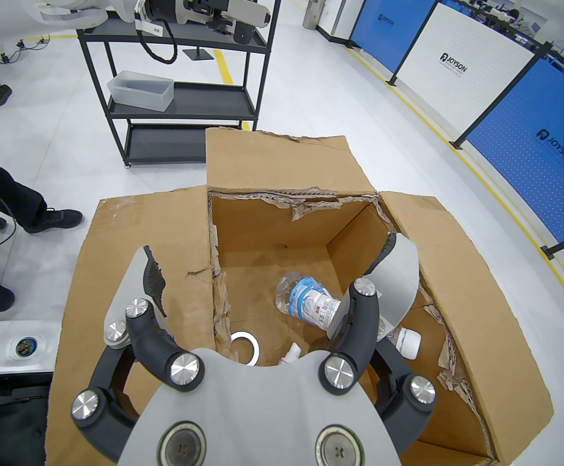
The camera sees the surface at column 418, row 28 at a depth of 2.38 metres.
From the camera's viewpoint, the closer of the surface at column 53, row 281 and the surface at column 177, row 309 is the surface at column 177, row 309.
The camera is separated from the surface at column 352, row 28 by 3.23 metres.
The surface at column 434, row 165 lies at roughly 1.99 metres from the camera.
The surface at column 130, row 54 sits 1.88 metres from the camera.
Looking through the camera, the surface at column 426, row 99 is about 2.53 metres away.
